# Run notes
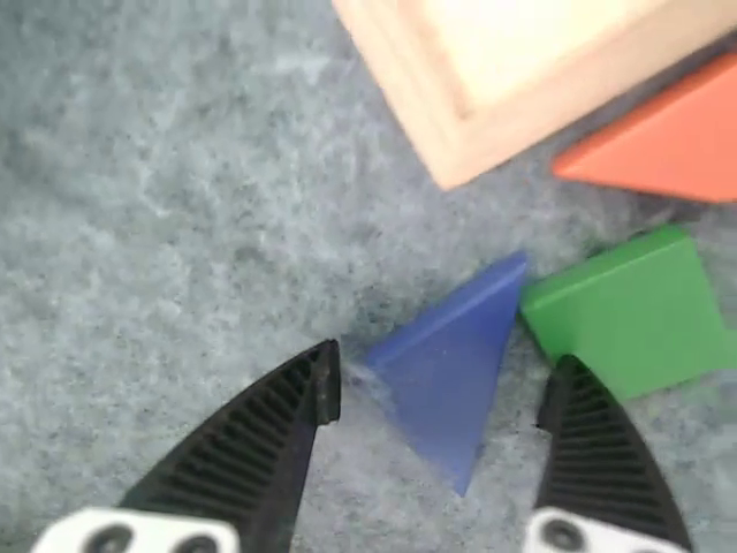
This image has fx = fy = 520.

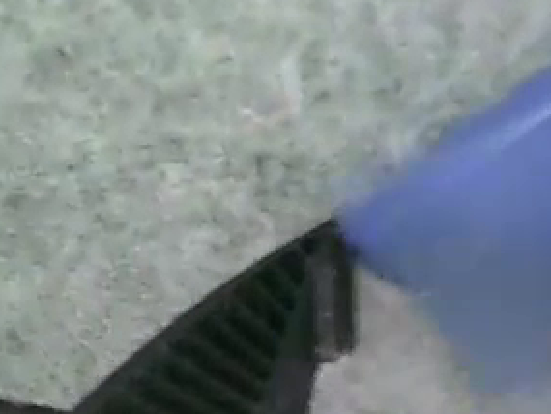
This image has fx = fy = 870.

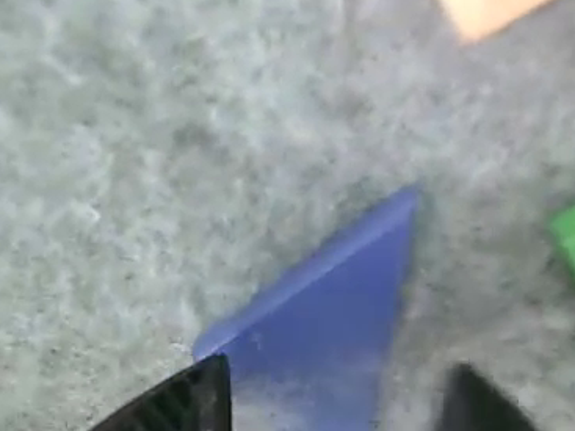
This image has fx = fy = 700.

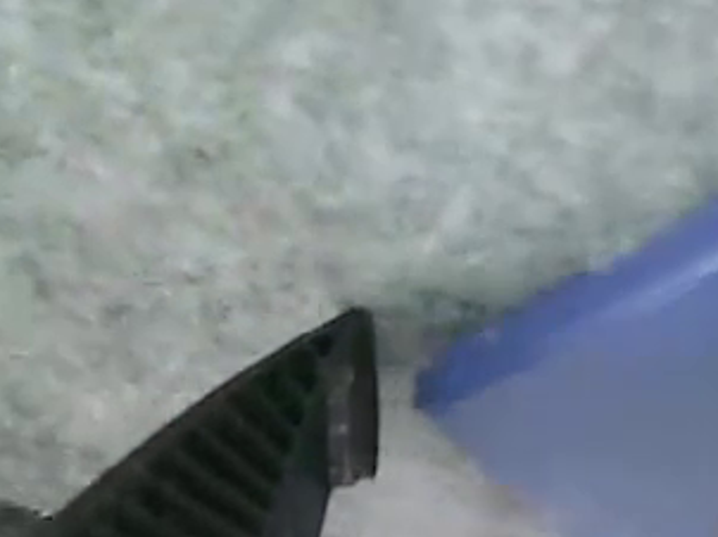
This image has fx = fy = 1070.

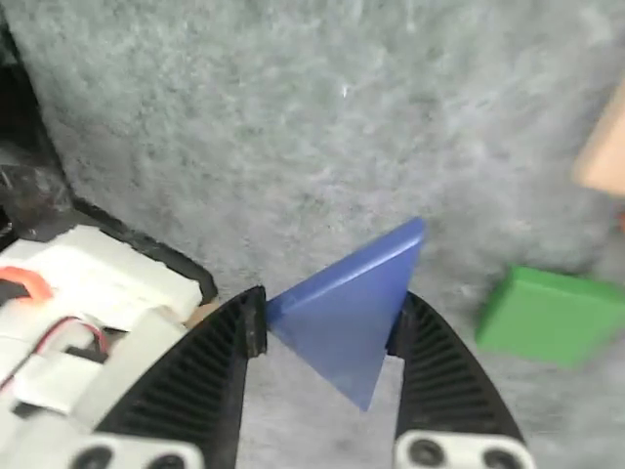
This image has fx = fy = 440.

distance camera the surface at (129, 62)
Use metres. 0.133m from the camera.
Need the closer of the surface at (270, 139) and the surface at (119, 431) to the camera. Closer: the surface at (119, 431)
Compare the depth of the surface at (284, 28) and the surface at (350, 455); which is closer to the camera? The closer one is the surface at (284, 28).
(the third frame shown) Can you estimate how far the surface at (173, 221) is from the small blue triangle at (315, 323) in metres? Roughly 0.031m.
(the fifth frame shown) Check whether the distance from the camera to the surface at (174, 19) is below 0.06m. No.
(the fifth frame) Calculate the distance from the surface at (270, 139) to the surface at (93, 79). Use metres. Best guess: 0.059m.
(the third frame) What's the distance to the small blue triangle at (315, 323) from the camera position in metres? Looks like 0.127m.
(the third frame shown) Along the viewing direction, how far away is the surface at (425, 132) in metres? About 0.115m.
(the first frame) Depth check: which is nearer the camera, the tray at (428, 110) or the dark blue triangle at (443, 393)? The tray sits closer.
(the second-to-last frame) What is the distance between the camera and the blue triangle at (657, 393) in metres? Somewhere near 0.110m.
